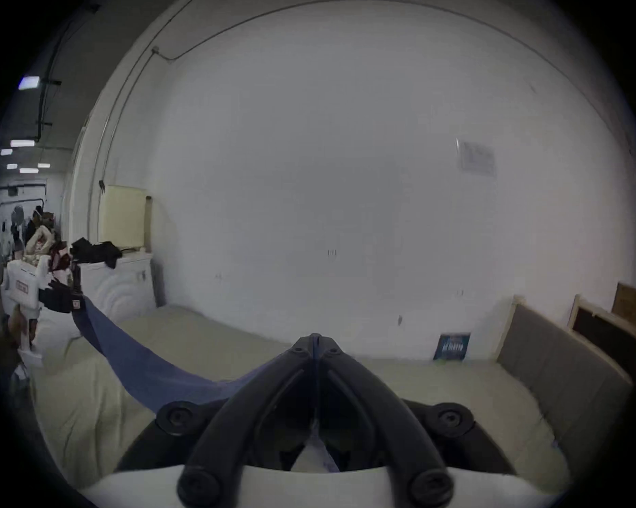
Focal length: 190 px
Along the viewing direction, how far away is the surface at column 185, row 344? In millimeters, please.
702 millimeters
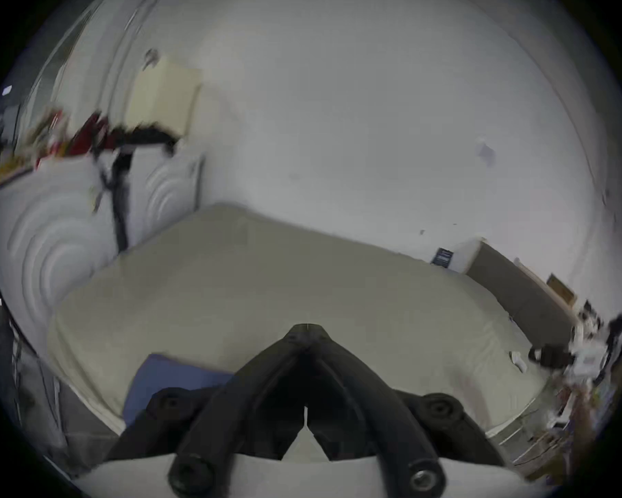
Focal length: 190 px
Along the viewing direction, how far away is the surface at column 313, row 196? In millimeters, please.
1194 millimeters
